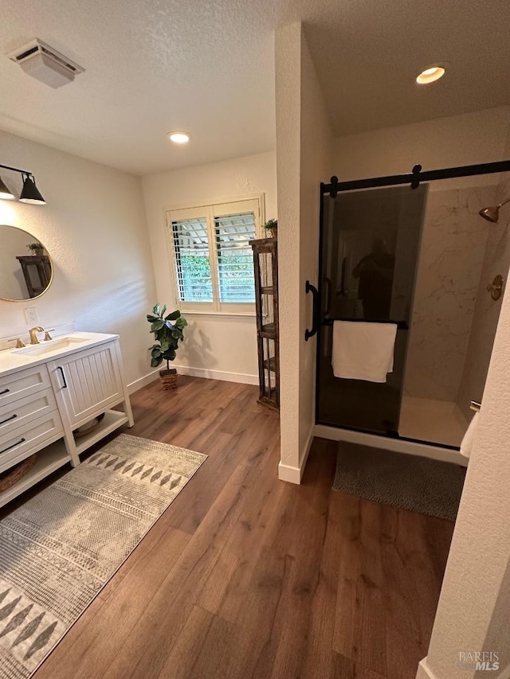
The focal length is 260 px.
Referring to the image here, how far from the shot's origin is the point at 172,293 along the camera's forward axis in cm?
331

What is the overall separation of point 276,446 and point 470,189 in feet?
8.33

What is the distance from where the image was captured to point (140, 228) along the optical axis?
10.2 feet

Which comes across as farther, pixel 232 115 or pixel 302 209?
pixel 232 115

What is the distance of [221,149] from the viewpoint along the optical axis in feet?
7.86

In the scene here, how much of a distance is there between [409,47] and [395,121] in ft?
2.72

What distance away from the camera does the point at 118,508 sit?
5.24 ft

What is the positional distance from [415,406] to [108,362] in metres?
2.79

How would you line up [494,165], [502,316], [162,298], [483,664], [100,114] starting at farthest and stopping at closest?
[162,298] → [100,114] → [494,165] → [483,664] → [502,316]

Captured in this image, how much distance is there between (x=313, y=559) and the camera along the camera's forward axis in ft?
4.20

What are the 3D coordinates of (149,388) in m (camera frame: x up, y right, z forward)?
(-0.61, -1.29, 3.21)

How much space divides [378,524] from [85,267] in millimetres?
3086

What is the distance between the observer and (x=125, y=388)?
233 cm

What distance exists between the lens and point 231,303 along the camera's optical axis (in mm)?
3051

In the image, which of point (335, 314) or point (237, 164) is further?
point (237, 164)

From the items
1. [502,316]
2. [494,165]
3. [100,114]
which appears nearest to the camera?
[502,316]

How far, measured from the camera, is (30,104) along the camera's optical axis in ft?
5.31

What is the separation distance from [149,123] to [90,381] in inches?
77.0

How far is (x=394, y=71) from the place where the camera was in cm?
146

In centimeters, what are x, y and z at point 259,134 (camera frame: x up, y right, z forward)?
(167, 4, 213)

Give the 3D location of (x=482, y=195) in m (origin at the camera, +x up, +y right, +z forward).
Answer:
(1.12, 1.77, 2.04)

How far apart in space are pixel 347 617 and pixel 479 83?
114 inches

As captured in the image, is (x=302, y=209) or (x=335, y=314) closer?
(x=302, y=209)
